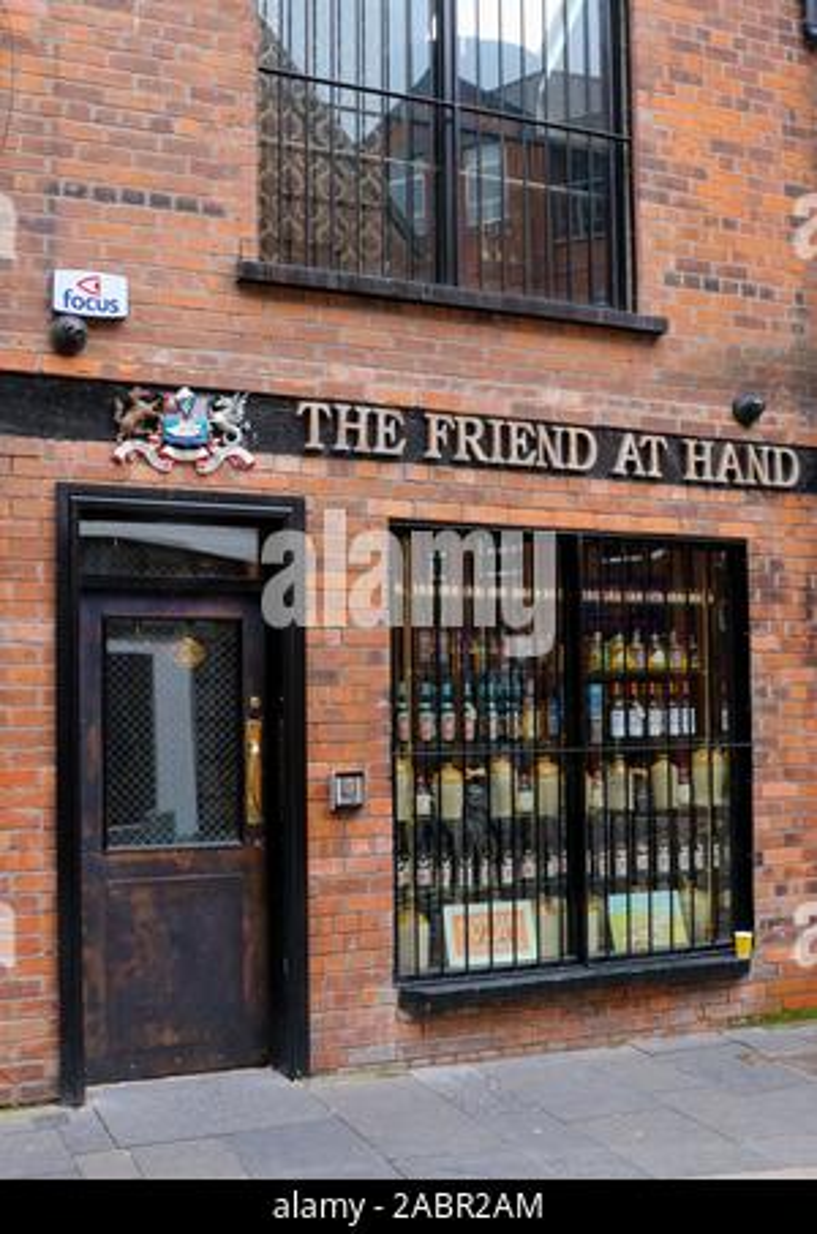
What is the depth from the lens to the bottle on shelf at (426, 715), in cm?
706.6
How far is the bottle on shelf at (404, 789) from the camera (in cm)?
698.8
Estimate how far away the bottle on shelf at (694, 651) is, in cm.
780.5
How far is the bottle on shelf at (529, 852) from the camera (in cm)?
728.5
